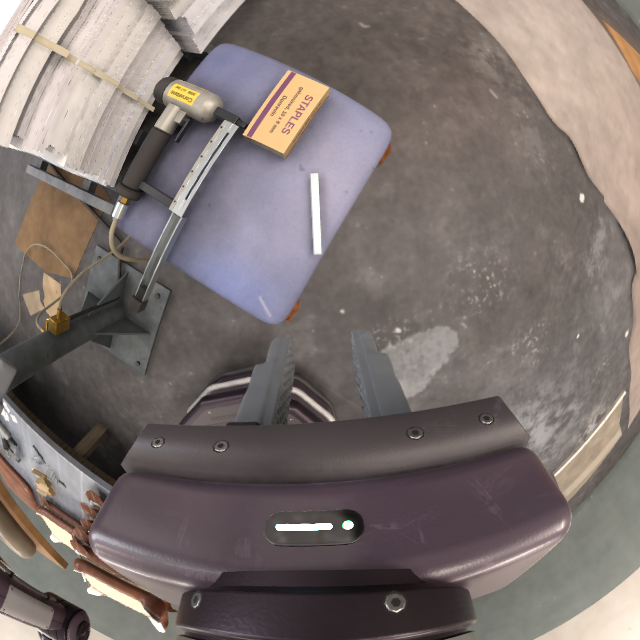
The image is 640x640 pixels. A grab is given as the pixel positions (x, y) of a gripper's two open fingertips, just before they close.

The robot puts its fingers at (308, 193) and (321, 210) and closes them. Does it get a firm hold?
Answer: No

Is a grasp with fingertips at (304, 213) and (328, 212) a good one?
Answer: Yes

